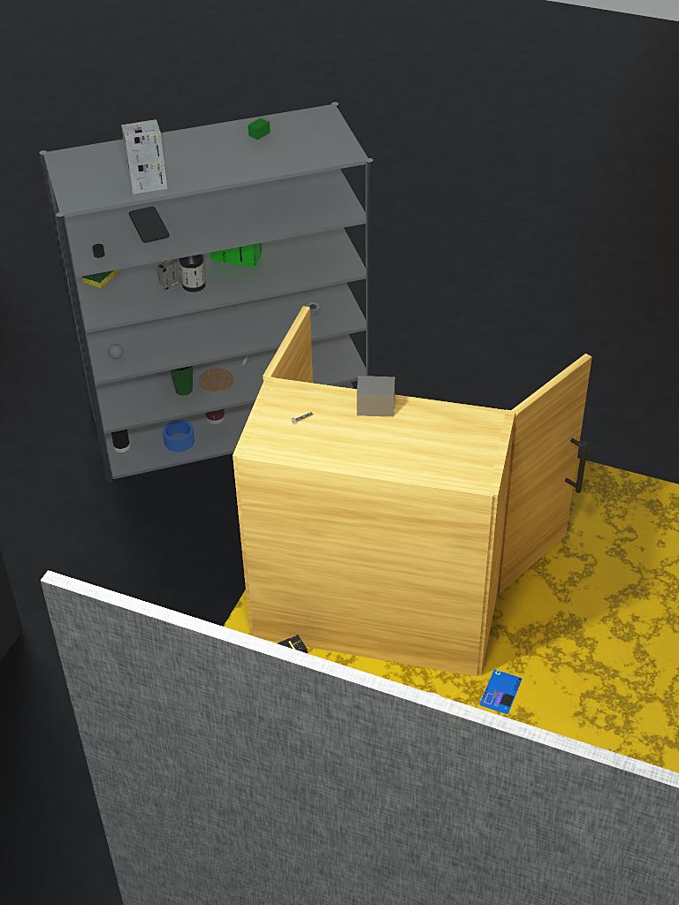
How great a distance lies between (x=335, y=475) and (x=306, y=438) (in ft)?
0.312

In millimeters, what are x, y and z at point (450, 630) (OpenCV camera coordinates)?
(196, 315, 2378)

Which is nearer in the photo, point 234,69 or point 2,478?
point 2,478

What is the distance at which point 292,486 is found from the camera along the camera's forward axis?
87.34 inches

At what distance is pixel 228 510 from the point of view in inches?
155.59

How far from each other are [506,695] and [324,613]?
0.358 metres

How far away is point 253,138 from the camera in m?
3.659

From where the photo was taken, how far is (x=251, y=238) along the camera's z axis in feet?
11.943

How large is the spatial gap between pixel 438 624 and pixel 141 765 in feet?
1.947

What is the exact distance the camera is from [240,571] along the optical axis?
377.8cm

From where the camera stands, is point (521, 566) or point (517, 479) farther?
point (521, 566)

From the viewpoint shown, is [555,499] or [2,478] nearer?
[555,499]

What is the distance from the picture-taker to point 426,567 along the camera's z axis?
2.279 meters

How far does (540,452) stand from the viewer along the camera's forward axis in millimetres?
2412

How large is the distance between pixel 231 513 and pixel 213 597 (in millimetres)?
326

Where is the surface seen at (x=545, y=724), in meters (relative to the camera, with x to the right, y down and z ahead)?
(0.365, 0.480, 2.372)

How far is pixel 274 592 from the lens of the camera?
241.8 centimetres
